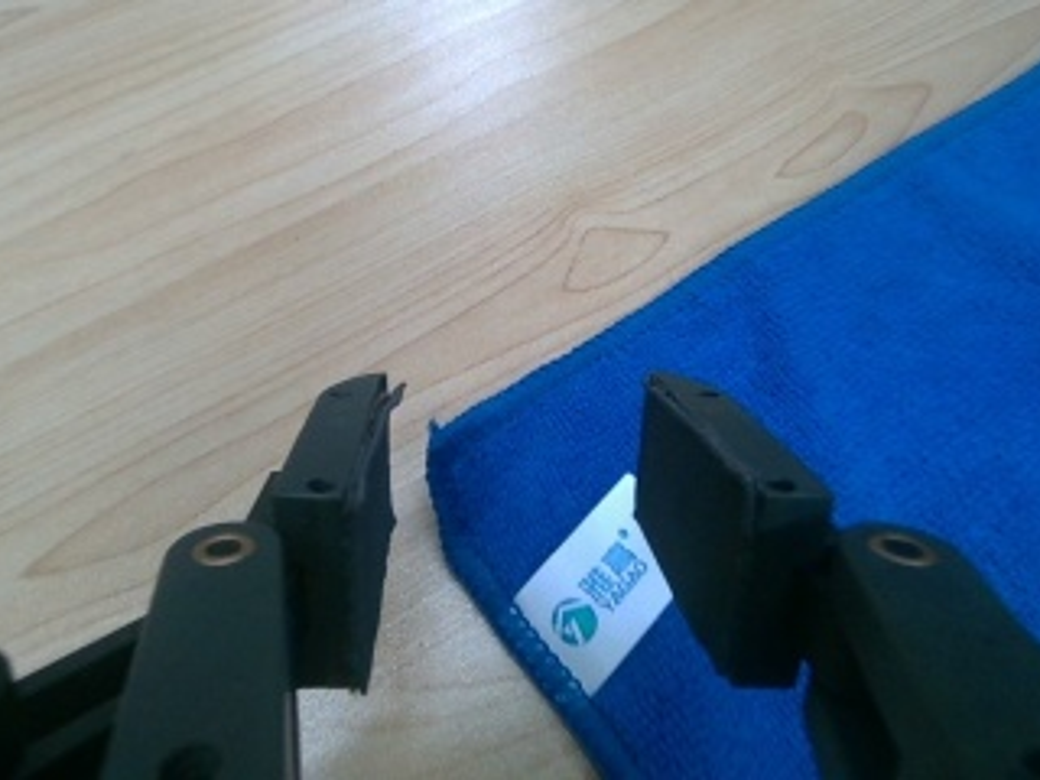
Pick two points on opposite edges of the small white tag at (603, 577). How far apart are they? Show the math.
Physical size ~ 2.1 cm
Endpoints: (566, 543), (652, 623)
Size in pixels = sqrt((652 - 566)**2 + (623 - 543)**2) = 117 px
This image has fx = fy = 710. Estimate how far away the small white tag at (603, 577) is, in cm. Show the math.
Depth = focal length * physical size / size in pixels = 710 * 2.1 / 117 = 12.7 cm
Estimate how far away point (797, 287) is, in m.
0.163
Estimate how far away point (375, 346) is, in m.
0.157
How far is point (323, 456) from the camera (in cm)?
7.9
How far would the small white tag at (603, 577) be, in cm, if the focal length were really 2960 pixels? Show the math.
Depth = focal length * physical size / size in pixels = 2960 * 2.1 / 117 = 53.1 cm
